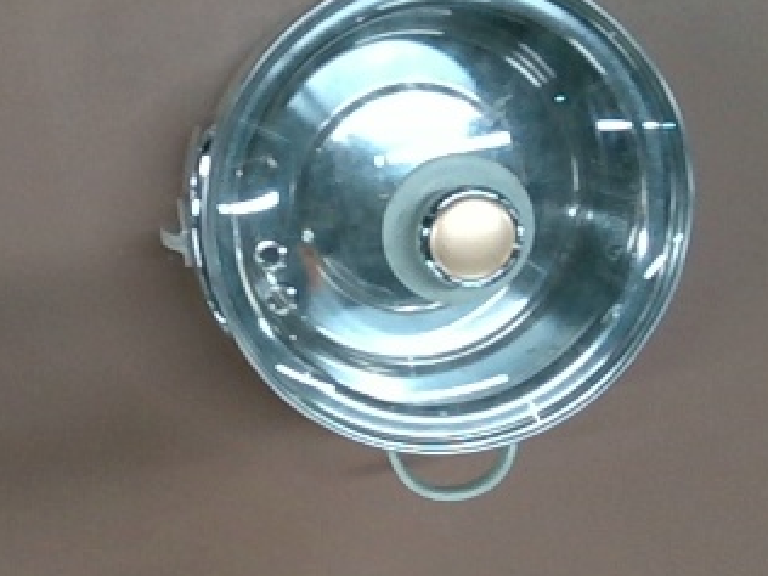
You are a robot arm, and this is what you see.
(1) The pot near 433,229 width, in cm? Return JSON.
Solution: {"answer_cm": 24.3}
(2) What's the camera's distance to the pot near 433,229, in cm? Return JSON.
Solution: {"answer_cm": 41.2}
